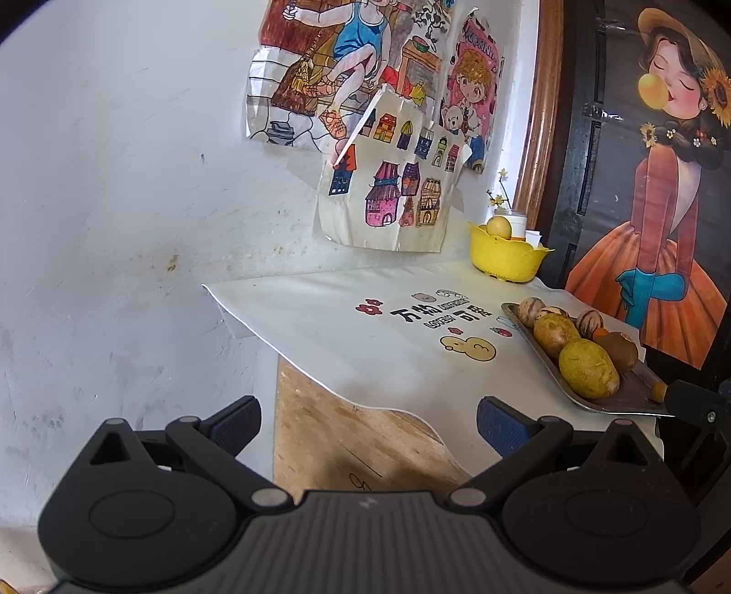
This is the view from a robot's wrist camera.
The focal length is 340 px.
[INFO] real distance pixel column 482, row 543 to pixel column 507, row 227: 72.0 cm
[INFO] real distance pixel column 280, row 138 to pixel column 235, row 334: 25.9 cm
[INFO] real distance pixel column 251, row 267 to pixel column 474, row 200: 60.6 cm
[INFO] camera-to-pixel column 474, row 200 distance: 79.4 cm
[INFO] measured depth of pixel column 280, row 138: 36.9 cm
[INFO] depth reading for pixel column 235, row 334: 42.4 cm
